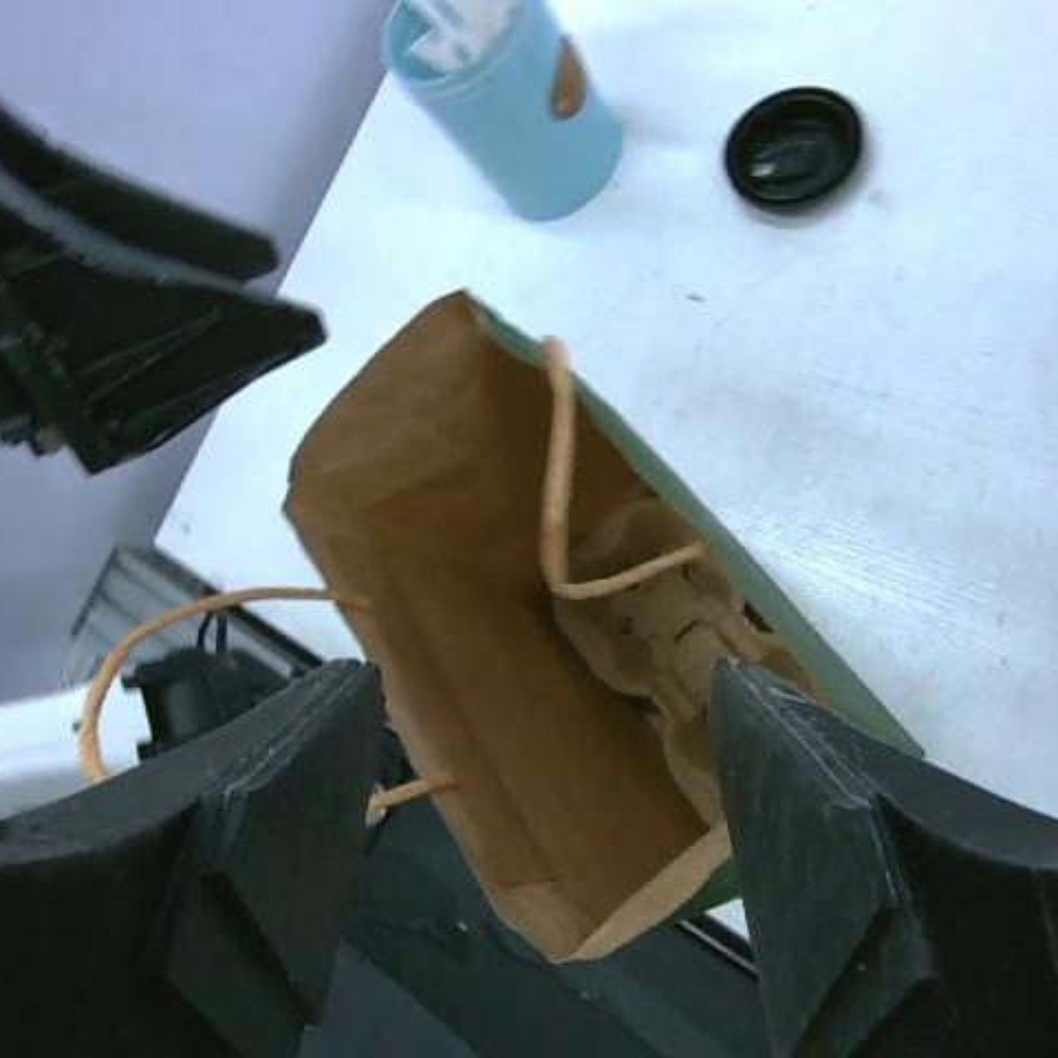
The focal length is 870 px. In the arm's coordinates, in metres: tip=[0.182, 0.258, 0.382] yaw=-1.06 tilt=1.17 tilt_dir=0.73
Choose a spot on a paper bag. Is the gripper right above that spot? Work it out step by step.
Paper bag: pixel (574, 821)
Going straight down, the gripper lands at: (842, 713)
Gap right in the picture ≈ -0.087 m
Gap up in the picture ≈ -0.049 m
Picture right, in the arm's axes = (cos(yaw), sin(yaw)) = (cos(-1.06), sin(-1.06)) = (0.489, -0.872)
Picture up, in the arm's axes = (-sin(yaw), cos(yaw)) = (0.872, 0.489)
Move = gap right · picture right + gap up · picture up = -0.087 · (0.489, -0.872) + (-0.049) · (0.872, 0.489) = (-0.085, 0.052) m
Goal = tip + move = (0.182, 0.258) + (-0.085, 0.052) = (0.097, 0.310) m
Length of the move = √((-0.085)² + 0.052²) = 0.100 m
Lined up (within 0.02 m)? 0.100 ≥ 0.02, so no
